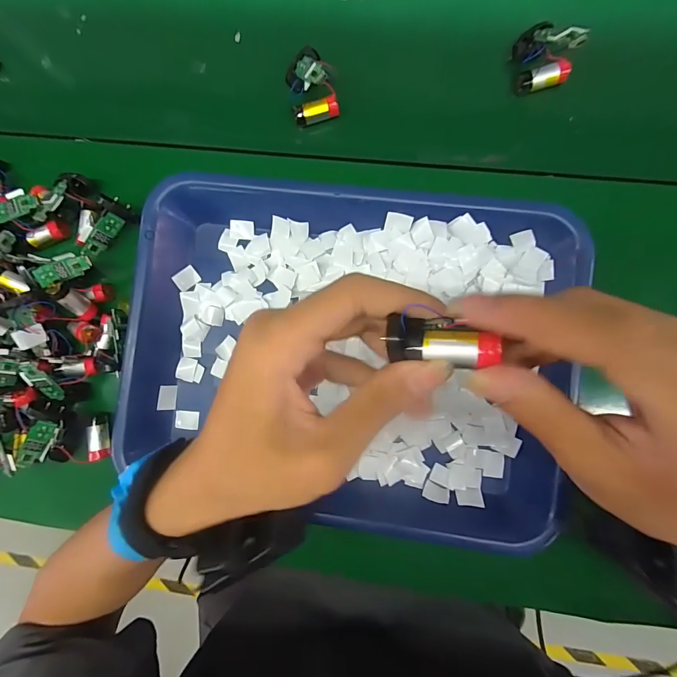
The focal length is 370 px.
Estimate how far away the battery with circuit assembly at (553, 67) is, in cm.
28.2
